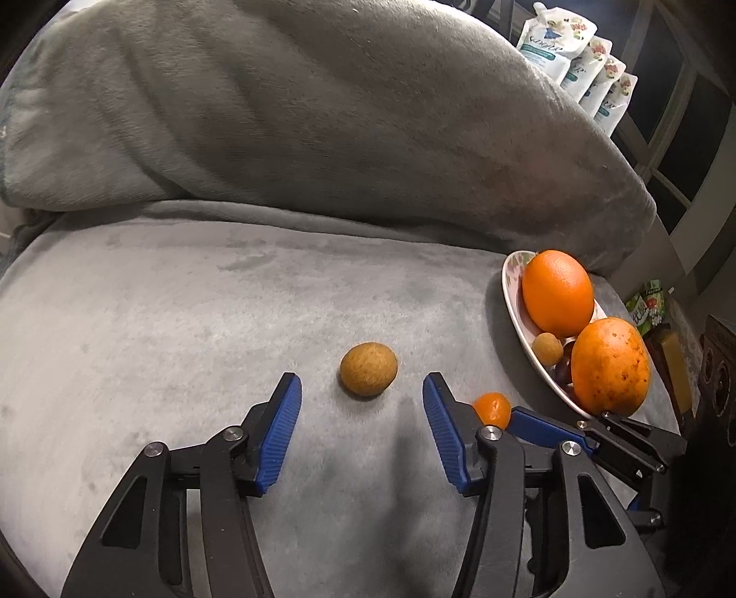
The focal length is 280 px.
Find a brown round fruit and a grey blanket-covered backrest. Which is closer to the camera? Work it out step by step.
Brown round fruit: pixel (369, 366), depth ~ 12.8 cm
Grey blanket-covered backrest: pixel (387, 113), depth ~ 14.9 cm
Depths: 12.8 < 14.9
Closer: brown round fruit
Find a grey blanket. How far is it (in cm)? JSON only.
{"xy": [144, 326], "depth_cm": 12.1}
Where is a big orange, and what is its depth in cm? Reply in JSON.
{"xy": [555, 285], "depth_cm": 18.3}
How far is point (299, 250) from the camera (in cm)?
19.2
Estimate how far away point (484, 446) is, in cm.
7.1
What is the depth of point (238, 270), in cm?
16.5
